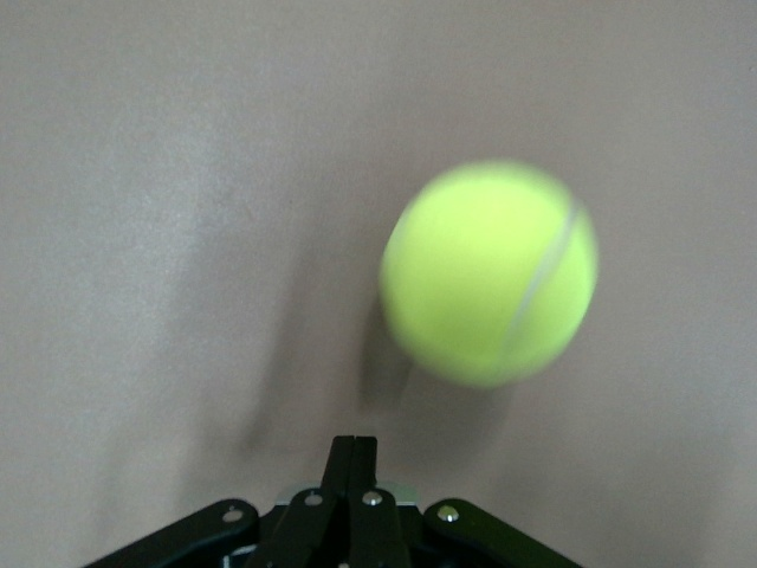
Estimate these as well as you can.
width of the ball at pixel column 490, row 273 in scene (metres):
0.06
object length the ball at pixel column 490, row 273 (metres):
0.09
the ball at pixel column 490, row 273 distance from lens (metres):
0.12
